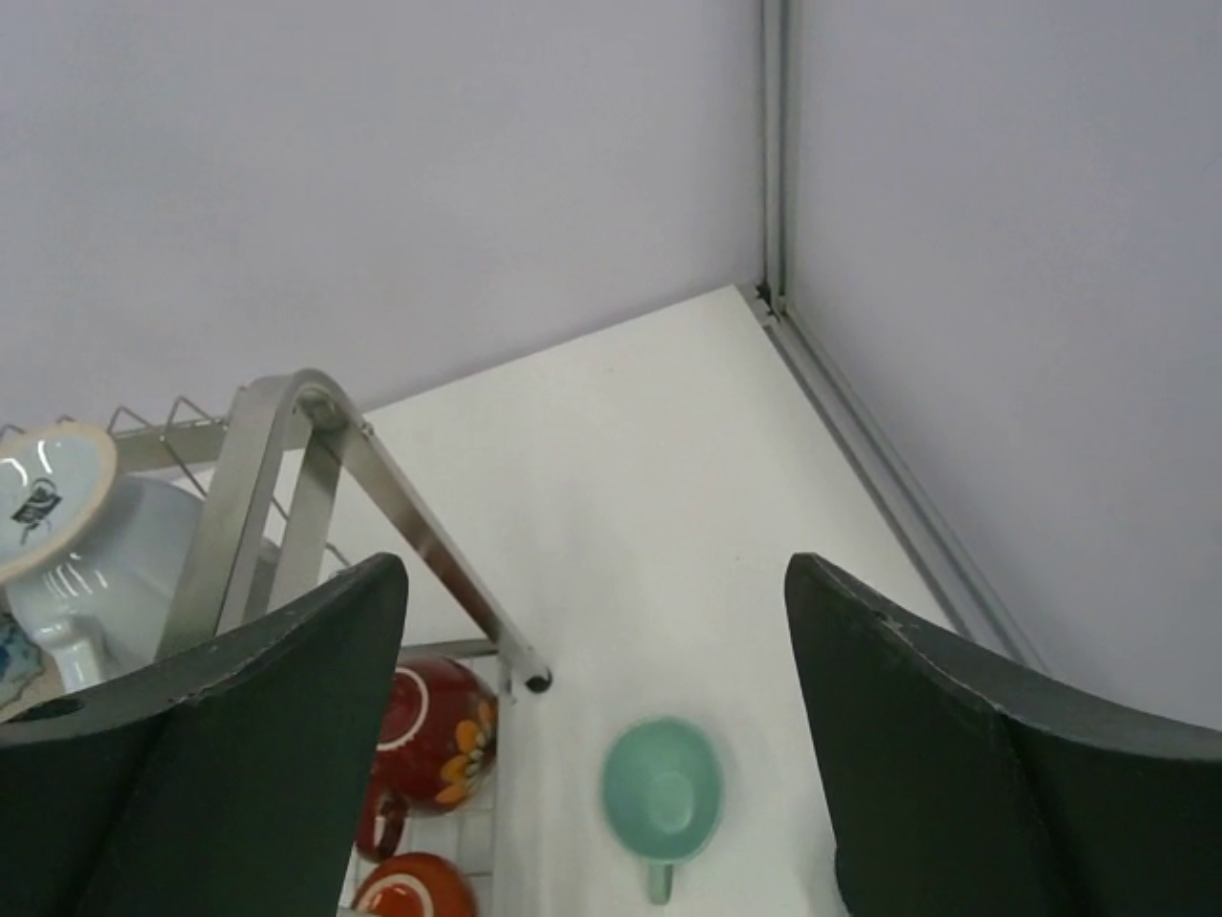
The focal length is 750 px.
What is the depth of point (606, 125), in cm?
69.4
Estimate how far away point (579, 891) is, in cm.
53.6
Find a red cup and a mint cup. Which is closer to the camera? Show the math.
Red cup: at (430, 736), depth ≈ 49.7 cm
Mint cup: at (663, 793), depth ≈ 54.9 cm
Compare the depths: 49.7 < 54.9
Closer: red cup
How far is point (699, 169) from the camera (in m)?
0.761
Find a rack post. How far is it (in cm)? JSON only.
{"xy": [373, 488], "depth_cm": 37.7}
